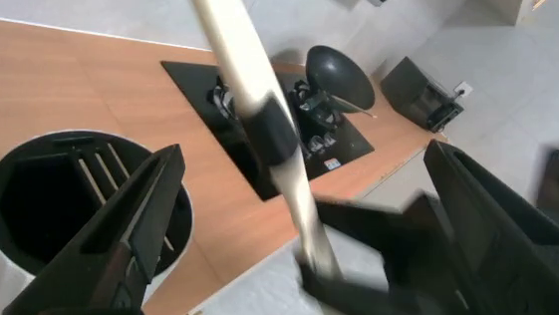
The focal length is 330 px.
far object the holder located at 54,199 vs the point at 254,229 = The point at 254,229.
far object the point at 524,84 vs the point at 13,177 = The point at 524,84.
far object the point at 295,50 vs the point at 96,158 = The point at 295,50.
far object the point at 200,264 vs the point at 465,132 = The point at 465,132.
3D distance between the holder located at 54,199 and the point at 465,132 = 215.1cm.
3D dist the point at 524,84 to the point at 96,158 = 215.8cm.
